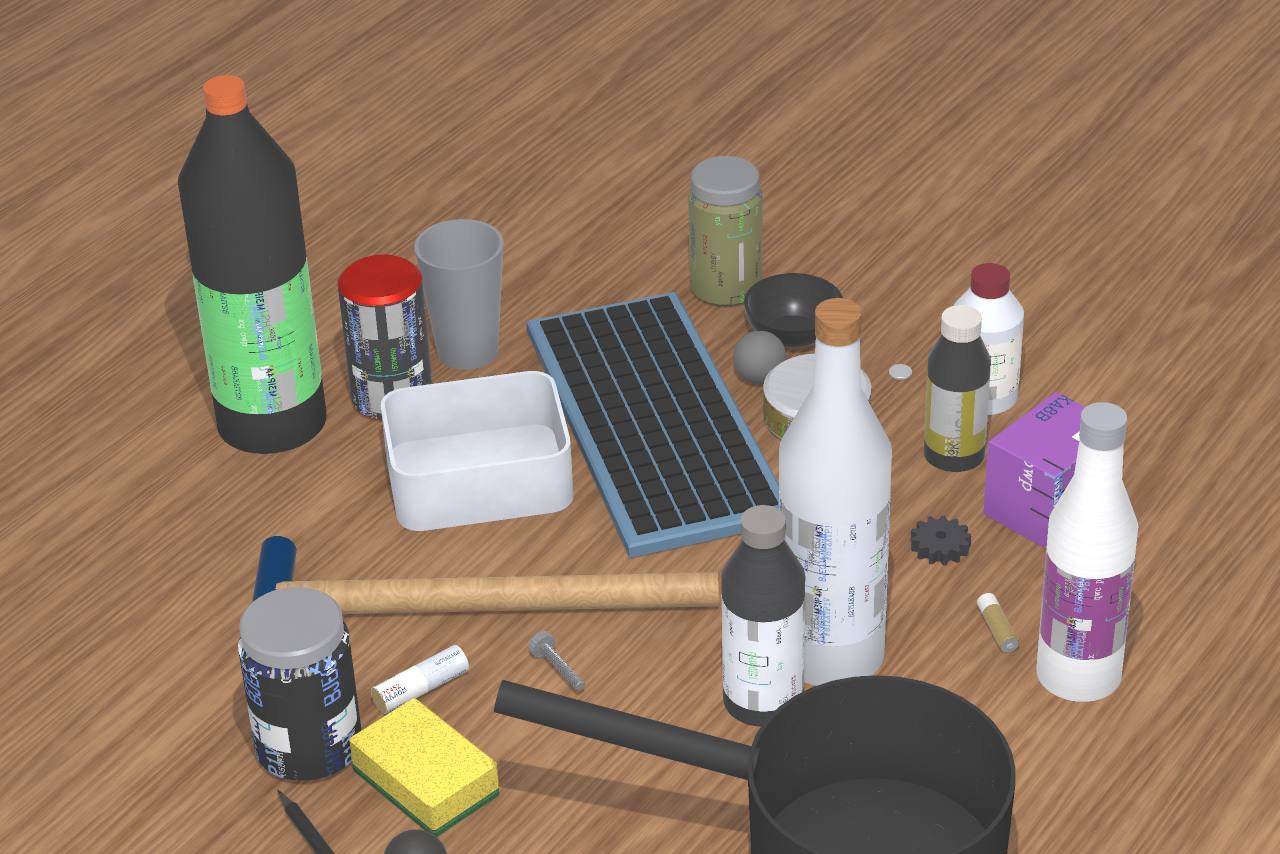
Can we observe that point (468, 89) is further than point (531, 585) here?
Yes

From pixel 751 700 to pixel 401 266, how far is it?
48.2 centimetres

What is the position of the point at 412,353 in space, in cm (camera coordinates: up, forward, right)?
(5.8, 214.0, -17.9)

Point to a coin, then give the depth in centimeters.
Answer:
(900, 371), 220.4 centimeters

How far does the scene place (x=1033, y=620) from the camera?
197.1 cm

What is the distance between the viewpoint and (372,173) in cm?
246.1

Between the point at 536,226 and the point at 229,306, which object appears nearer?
the point at 229,306

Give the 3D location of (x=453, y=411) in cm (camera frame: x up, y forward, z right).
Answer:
(1.2, 214.0, -14.7)

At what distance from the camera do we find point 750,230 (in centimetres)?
223.9

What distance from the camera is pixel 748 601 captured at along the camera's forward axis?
71.82 inches

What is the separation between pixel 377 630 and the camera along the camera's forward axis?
1983 millimetres

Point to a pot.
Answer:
[835,765]

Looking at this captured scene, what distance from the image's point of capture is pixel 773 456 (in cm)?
212.7

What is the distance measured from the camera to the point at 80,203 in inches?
95.90

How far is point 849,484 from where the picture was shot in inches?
71.16

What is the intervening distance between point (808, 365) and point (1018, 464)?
224mm

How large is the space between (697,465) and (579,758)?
30.8 cm

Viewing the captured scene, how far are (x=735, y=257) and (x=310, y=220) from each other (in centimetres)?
40.4

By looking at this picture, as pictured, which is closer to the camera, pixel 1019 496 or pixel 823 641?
pixel 823 641
